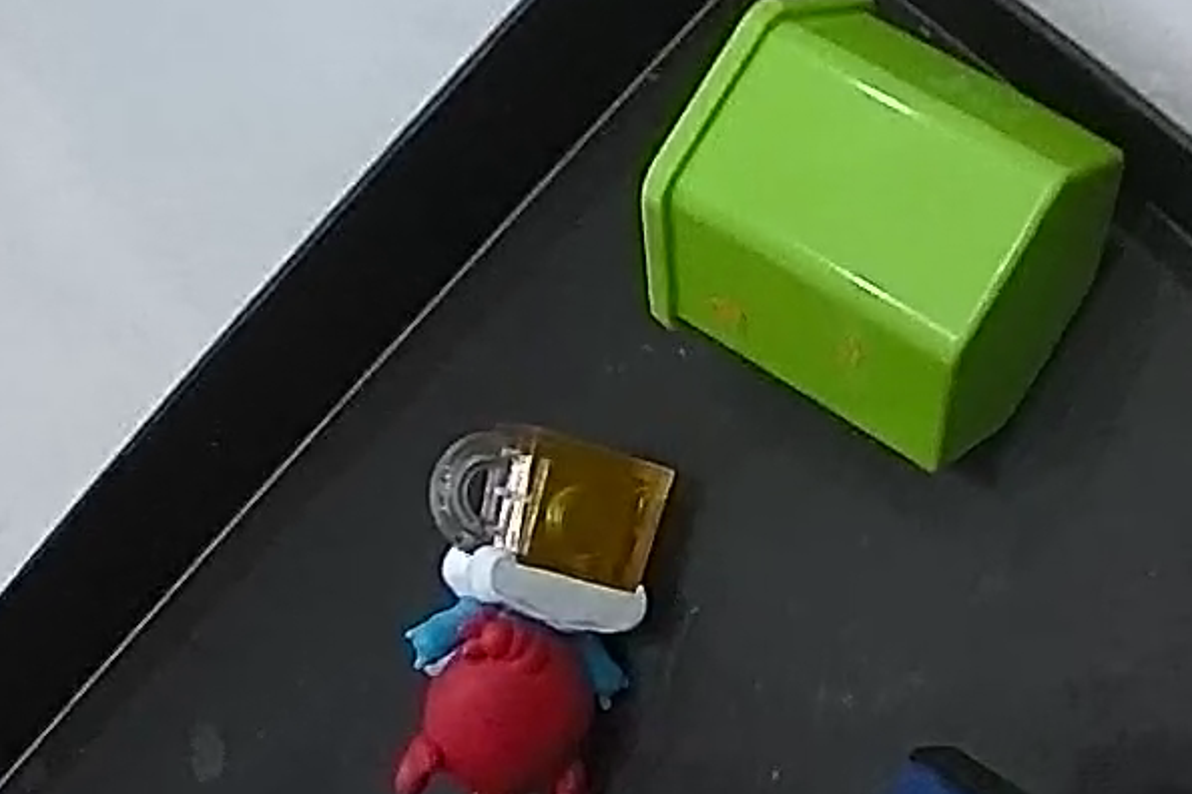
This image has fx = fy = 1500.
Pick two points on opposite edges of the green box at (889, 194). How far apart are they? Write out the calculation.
Actual span ≈ 4.8 cm
Edge pixels: (775, 382), (970, 62)
Span in pixels = √((970 - 775)² + (382 - 62)²) = 375 px
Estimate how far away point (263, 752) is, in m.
0.251
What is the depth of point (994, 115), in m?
0.170
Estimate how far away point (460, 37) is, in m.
0.268
